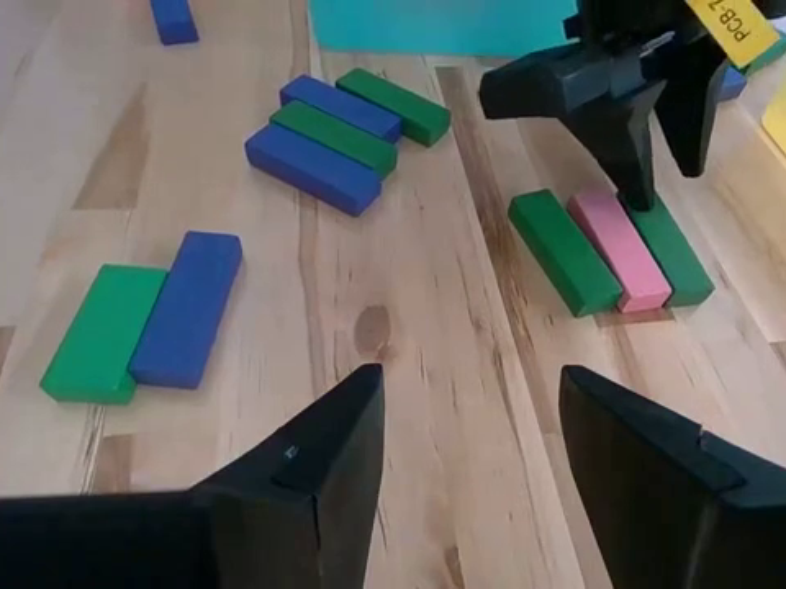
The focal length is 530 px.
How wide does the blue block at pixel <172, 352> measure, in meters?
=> About 0.028 m
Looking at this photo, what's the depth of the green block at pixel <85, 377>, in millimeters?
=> About 205 mm
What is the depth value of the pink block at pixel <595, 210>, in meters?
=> About 0.290 m
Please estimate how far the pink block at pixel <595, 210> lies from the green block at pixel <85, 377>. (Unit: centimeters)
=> About 25.1 cm
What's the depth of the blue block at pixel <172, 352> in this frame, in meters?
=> About 0.214 m
